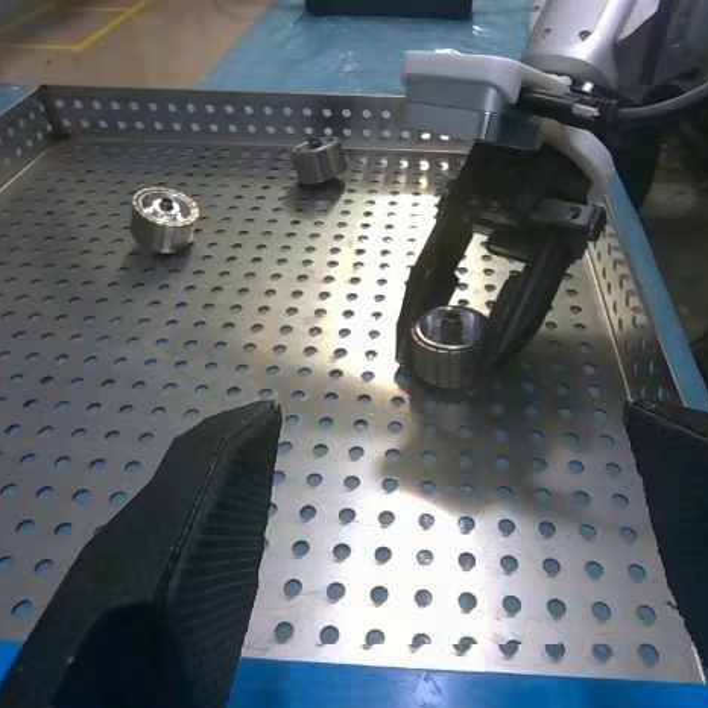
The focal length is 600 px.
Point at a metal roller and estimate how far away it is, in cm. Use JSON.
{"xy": [318, 158], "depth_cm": 38.6}
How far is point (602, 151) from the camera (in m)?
0.230
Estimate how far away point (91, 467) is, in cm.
23.6
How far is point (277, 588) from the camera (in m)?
0.200
